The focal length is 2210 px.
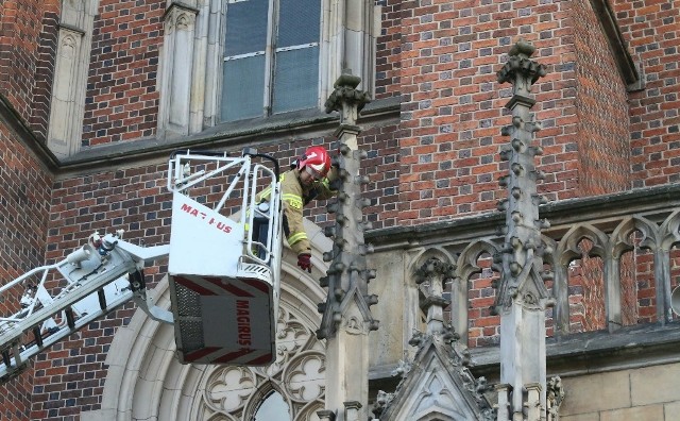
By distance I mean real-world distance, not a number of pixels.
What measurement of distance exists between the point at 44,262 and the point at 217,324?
4857 mm

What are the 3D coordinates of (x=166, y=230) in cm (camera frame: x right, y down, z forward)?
(-137, 15, 1742)

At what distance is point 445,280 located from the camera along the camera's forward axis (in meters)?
12.1

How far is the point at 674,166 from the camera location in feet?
55.9

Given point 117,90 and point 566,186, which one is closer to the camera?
point 566,186

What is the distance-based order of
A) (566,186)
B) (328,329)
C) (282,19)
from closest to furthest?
(328,329)
(566,186)
(282,19)

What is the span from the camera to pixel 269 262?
12984mm

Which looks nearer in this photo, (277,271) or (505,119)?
(277,271)

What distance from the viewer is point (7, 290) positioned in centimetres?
1711

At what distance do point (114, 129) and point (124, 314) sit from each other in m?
1.84

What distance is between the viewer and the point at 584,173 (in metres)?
15.3

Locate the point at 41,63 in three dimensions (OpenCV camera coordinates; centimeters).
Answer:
(-250, -124, 1856)

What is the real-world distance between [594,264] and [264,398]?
3.27m

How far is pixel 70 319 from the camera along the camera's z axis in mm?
14297

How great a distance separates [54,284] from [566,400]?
21.8 feet

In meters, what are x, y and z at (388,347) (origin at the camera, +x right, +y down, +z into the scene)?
(0.27, 0.77, 12.45)

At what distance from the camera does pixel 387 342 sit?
40.9ft

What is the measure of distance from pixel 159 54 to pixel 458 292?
21.9 ft

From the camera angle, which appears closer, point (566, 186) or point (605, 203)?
point (605, 203)

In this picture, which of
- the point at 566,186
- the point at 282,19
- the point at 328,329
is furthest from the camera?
the point at 282,19

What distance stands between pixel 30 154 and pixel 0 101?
72cm

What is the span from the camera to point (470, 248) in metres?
12.5

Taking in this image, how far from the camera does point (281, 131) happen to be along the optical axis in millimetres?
17375
